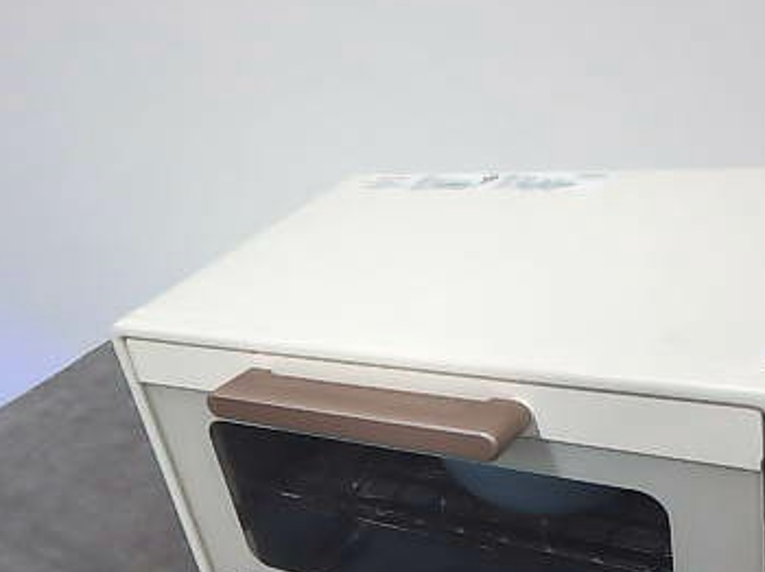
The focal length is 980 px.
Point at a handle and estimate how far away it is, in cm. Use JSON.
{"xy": [455, 426], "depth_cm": 34.2}
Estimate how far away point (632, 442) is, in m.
0.332
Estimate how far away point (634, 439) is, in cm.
33.1
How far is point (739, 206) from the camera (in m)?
0.428
